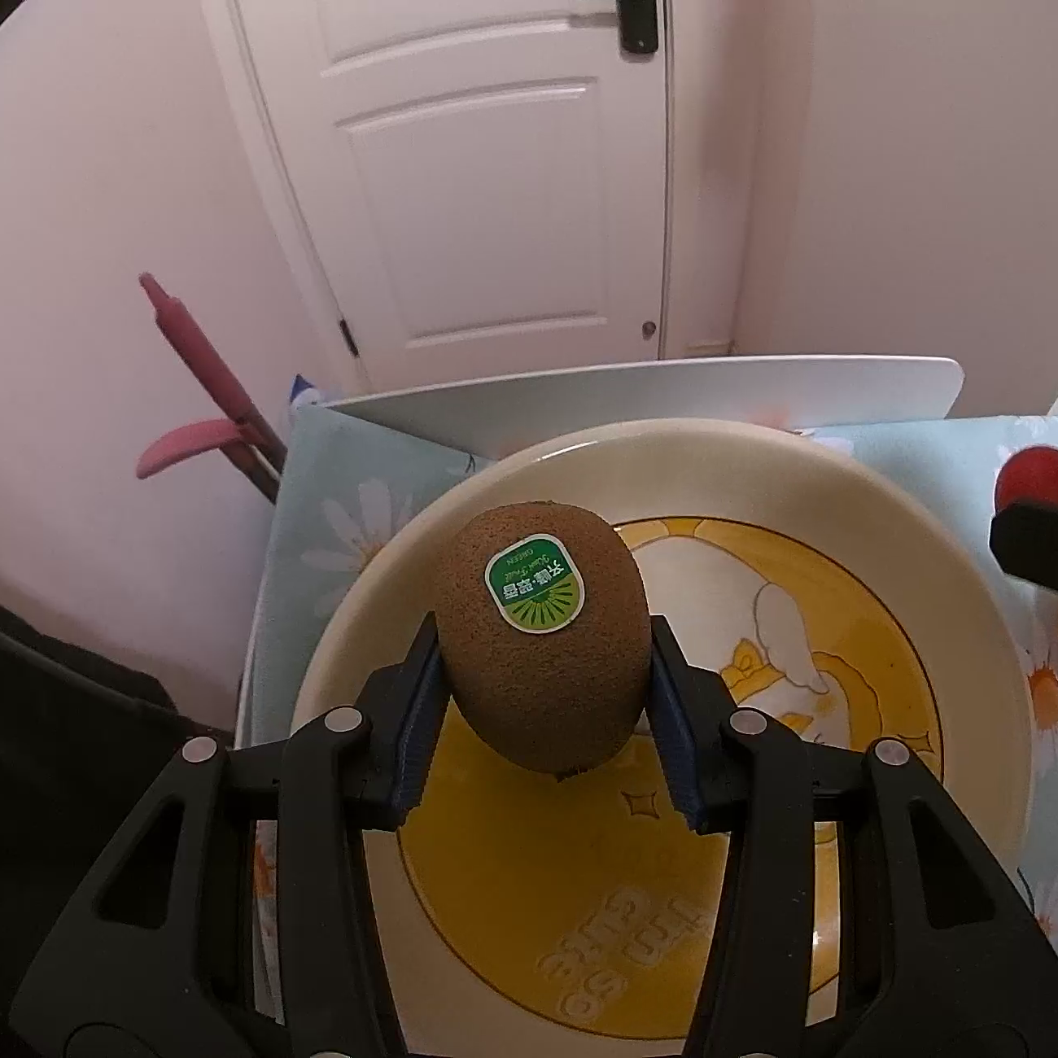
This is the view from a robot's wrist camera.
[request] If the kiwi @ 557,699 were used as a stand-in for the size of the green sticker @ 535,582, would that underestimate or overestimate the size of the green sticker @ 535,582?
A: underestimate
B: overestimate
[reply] B
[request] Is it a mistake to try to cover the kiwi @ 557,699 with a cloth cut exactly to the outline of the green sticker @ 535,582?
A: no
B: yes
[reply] B
